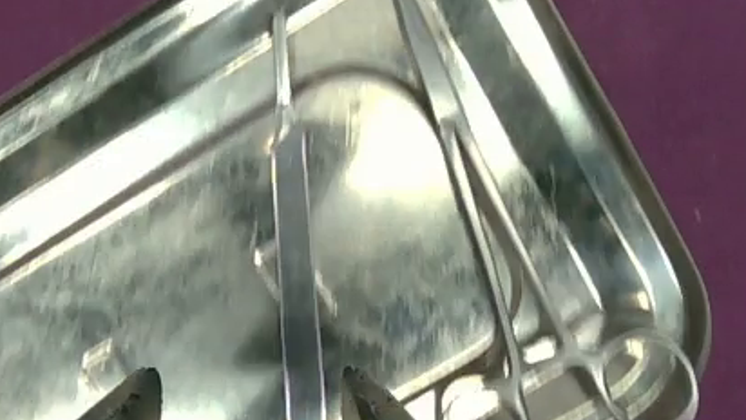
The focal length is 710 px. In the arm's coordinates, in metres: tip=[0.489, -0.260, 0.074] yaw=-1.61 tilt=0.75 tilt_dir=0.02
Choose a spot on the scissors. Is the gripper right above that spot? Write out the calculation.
Scissors: pixel (580, 359)
Going straight down, the gripper lands at: (270, 330)
Gap right in the image: about 0.086 m
Gap up in the image: about -0.007 m
Image right, in the arm's axes = (cos(yaw), sin(yaw)) = (cos(-1.61), sin(-1.61)) = (-0.039, -0.999)
Image up, in the arm's axes = (-sin(yaw), cos(yaw)) = (0.999, -0.039)
Move = gap right * image right + gap up * image up = 0.086 * (-0.039, -0.999) + (-0.007) * (0.999, -0.039) = (-0.010, -0.086) m
Target = tip + move = (0.489, -0.260) + (-0.010, -0.086) = (0.479, -0.346) m
Length of the move = sqrt((-0.010)^2 + (-0.086)^2) = 0.087 m
Lined up (within 0.02 m)? 0.087 >= 0.02, so no
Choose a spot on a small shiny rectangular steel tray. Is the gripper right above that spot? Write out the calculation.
Small shiny rectangular steel tray: pixel (82, 241)
Going straight down, the gripper lands at: (270, 330)
Gap right in the image: about -0.053 m
Gap up in the image: about 0.025 m
Image right, in the arm's axes = (cos(yaw), sin(yaw)) = (cos(-1.61), sin(-1.61)) = (-0.039, -0.999)
Image up, in the arm's axes = (-sin(yaw), cos(yaw)) = (0.999, -0.039)
Move = gap right * image right + gap up * image up = -0.053 * (-0.039, -0.999) + 0.025 * (0.999, -0.039) = (0.027, 0.052) m
Target = tip + move = (0.489, -0.260) + (0.027, 0.052) = (0.516, -0.208) m
Length of the move = sqrt(0.027^2 + 0.052^2) = 0.059 m
Lined up (within 0.02 m)? 0.059 >= 0.02, so no
